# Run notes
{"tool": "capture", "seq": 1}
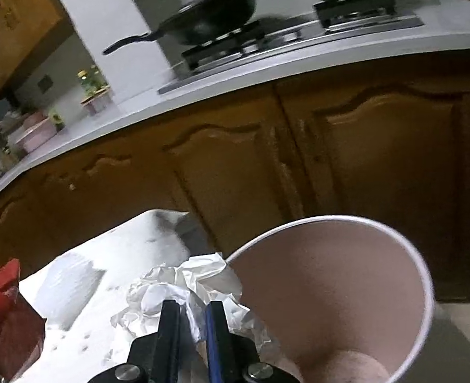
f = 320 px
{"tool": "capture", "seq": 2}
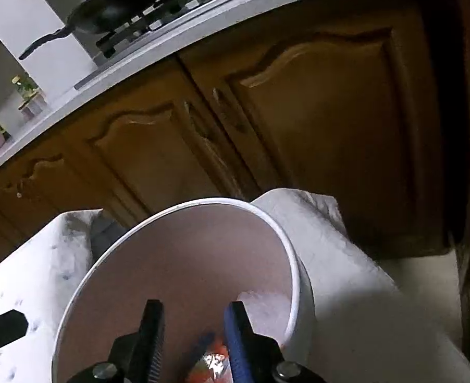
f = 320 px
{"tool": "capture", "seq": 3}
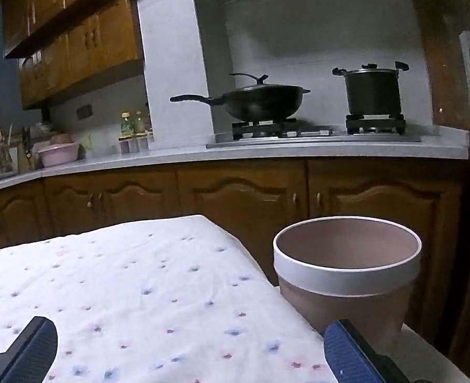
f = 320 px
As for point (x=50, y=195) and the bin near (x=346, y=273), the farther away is point (x=50, y=195).
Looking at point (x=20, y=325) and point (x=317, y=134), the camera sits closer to point (x=20, y=325).
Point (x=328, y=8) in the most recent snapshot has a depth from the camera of 122.7 cm.
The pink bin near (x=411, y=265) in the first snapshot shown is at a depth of 22.8 cm.
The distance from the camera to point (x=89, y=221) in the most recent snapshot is 135.2 cm.
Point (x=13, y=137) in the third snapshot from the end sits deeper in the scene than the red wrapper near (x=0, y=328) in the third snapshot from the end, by 152.1 cm.
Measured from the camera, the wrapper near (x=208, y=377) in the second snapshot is 27.7 cm away.
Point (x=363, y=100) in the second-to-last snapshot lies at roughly 54.6 cm from the camera.
